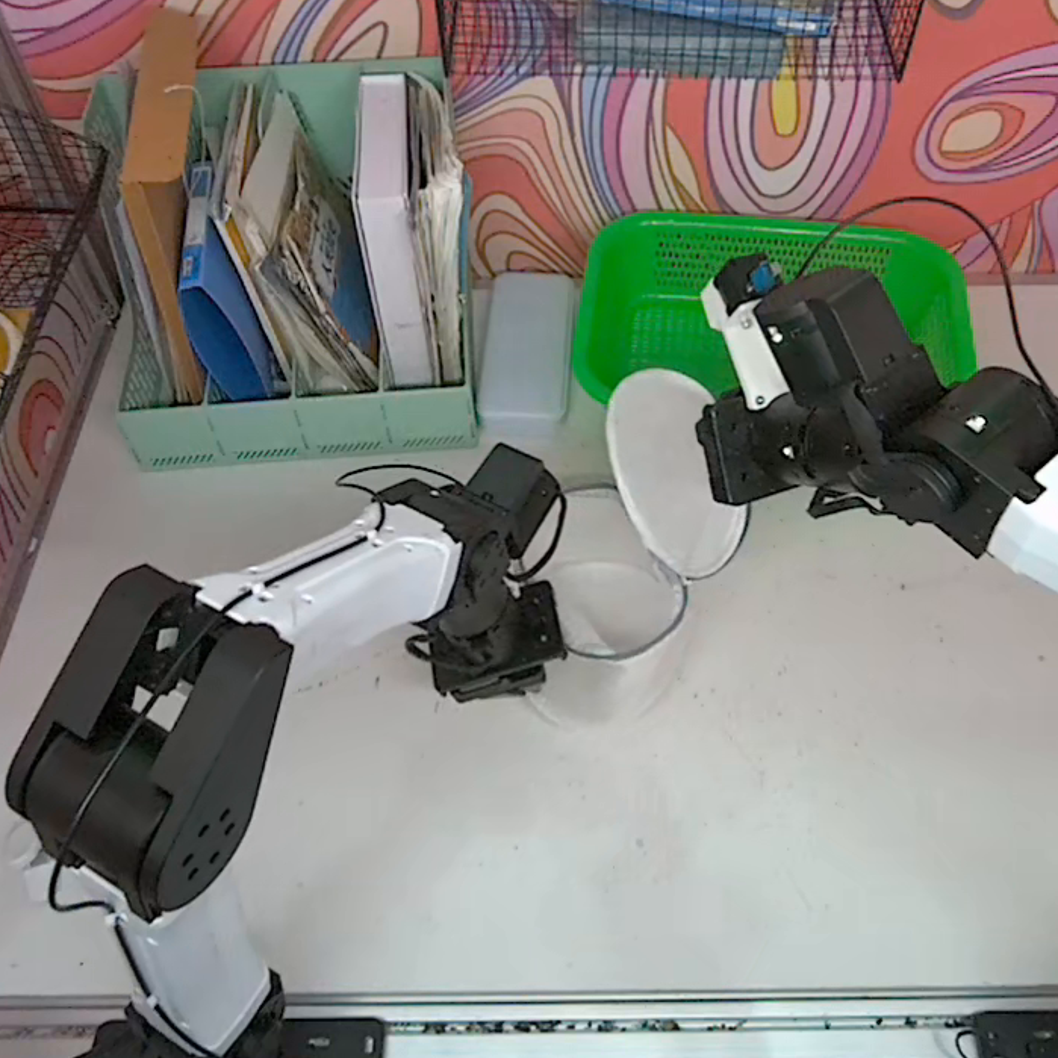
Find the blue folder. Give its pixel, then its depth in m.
(235, 350), 0.973 m
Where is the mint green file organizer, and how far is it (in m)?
(332, 250), 1.045 m
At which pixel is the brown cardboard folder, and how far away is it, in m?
(159, 77), 0.908 m
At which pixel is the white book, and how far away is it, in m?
(404, 182), 0.940 m
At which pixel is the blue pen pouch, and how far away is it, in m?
(727, 8), 0.904 m
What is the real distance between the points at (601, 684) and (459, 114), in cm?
57.6
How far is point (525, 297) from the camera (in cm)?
119.1
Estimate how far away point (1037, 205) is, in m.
1.21
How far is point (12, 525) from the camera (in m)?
1.07
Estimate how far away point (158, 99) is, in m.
0.90
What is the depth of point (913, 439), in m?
0.53
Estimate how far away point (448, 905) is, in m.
0.85
